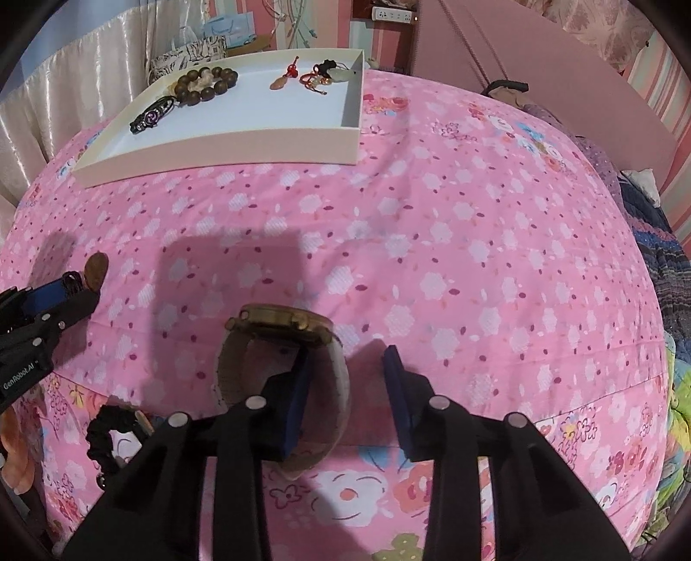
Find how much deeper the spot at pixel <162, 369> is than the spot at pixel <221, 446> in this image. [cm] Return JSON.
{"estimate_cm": 6.2}
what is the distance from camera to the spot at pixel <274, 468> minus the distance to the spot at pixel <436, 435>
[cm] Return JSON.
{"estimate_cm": 3.4}
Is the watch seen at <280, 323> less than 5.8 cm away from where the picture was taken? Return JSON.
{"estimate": false}
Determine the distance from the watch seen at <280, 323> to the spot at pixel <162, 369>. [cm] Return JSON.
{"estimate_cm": 8.6}
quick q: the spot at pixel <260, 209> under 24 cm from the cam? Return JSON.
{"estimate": true}
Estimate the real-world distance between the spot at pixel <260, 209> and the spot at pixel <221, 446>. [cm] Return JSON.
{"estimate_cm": 14.8}
